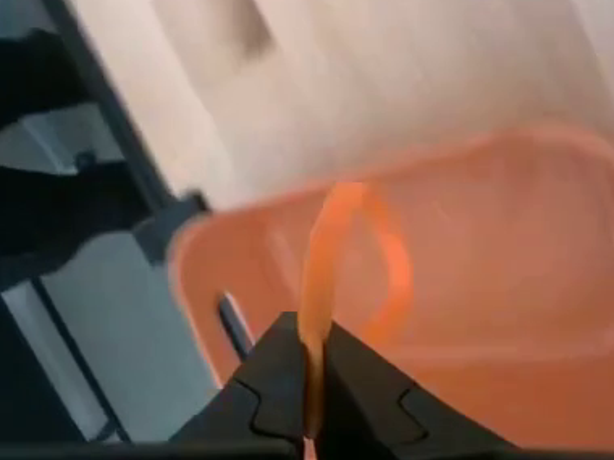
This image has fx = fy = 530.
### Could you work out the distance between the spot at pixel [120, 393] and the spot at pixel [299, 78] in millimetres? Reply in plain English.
roughly 1951 millimetres

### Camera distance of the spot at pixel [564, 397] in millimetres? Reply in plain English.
That's 181 millimetres.

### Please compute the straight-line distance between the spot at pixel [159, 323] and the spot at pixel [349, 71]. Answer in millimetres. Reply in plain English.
Roughly 1551 millimetres in a straight line.

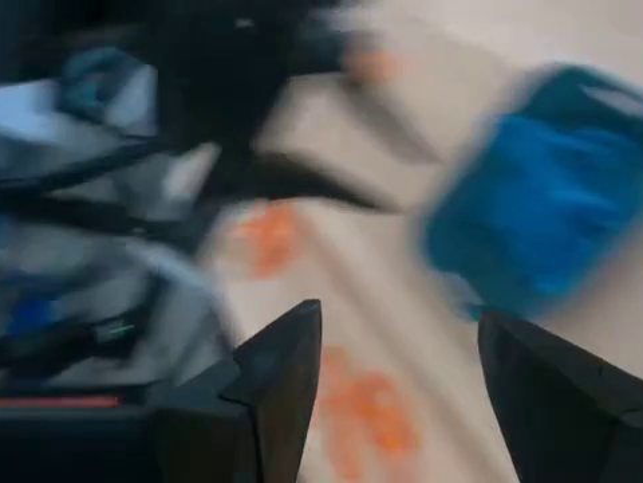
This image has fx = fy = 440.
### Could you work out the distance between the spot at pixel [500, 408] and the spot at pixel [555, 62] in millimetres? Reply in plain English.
roughly 305 millimetres

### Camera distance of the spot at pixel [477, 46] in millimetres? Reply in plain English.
That's 361 millimetres.

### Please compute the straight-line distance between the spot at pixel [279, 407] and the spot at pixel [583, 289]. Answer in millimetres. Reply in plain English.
Roughly 259 millimetres in a straight line.

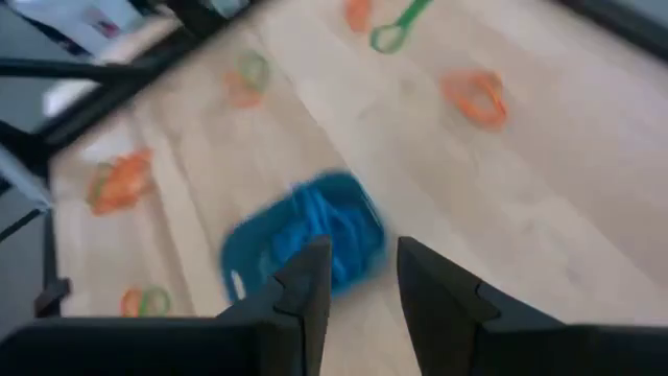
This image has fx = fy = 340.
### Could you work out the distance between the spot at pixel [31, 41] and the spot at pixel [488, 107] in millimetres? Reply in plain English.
roughly 3611 millimetres

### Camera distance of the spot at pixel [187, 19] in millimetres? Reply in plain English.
That's 537 millimetres.

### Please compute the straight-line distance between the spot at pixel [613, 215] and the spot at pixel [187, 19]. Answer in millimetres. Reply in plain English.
Roughly 612 millimetres in a straight line.

